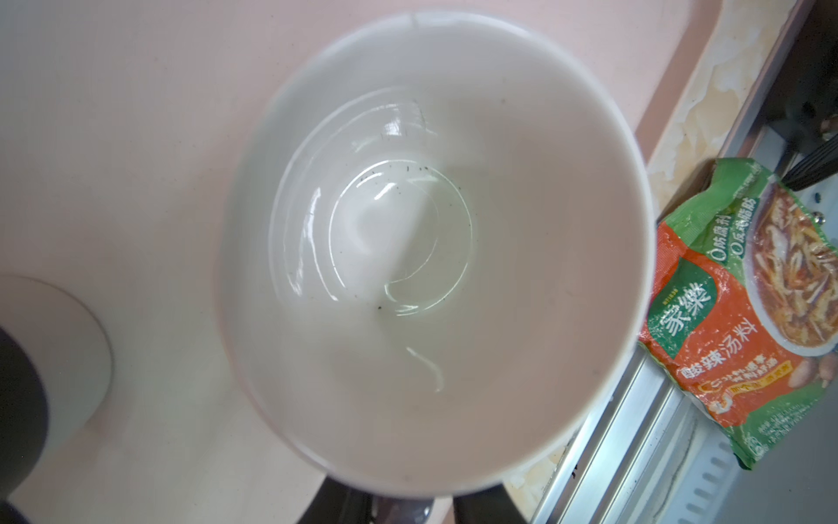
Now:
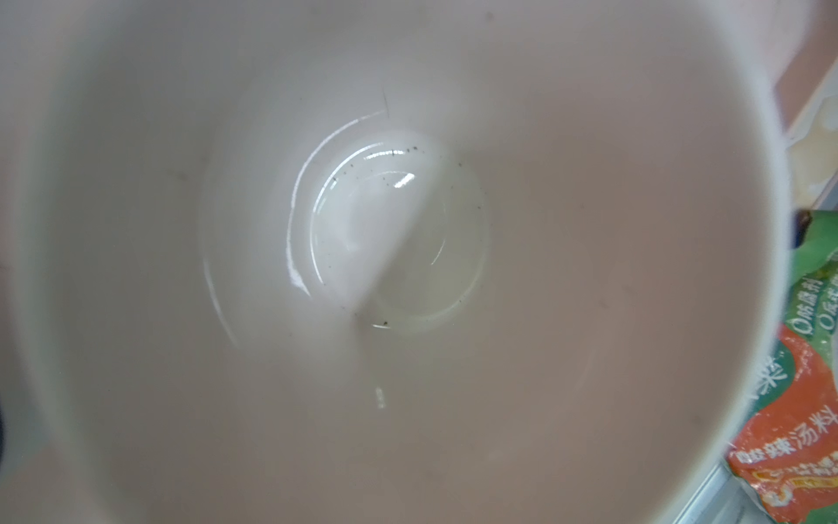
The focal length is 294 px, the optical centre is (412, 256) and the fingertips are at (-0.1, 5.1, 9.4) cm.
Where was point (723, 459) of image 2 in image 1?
[671, 377]
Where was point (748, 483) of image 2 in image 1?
[694, 396]
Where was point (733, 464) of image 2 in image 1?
[680, 381]
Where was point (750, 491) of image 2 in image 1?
[698, 403]
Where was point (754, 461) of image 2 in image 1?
[696, 375]
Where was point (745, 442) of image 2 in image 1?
[685, 358]
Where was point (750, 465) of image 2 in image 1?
[694, 379]
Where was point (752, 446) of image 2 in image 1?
[691, 361]
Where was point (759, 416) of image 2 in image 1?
[694, 334]
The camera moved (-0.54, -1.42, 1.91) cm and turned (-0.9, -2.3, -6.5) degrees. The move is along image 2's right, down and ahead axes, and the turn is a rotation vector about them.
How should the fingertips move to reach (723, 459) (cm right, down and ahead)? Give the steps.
Match in image 1: (671, 377)
Lens distortion: small, but non-square pixels can throw off triangulation
Depth: about 15.4 cm
Right of the camera: about 16.3 cm
Down from the camera: about 9.9 cm
From the fingertips = (right, down, depth) - fingertips = (16.3, 9.9, 15.4) - (-0.1, 5.1, 9.4) = (16.4, 4.8, 6.0) cm
If I closed now, would that point be between the fingertips? no
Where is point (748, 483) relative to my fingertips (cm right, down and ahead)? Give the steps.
Match in image 1: (694, 396)
Lens distortion: small, but non-square pixels can throw off triangulation
Depth: about 14.6 cm
Right of the camera: about 16.7 cm
Down from the camera: about 10.6 cm
From the fingertips = (right, down, depth) - fingertips = (16.7, 10.6, 14.6) - (-0.1, 5.1, 9.4) = (16.8, 5.5, 5.2) cm
If I closed now, would that point be between the fingertips? no
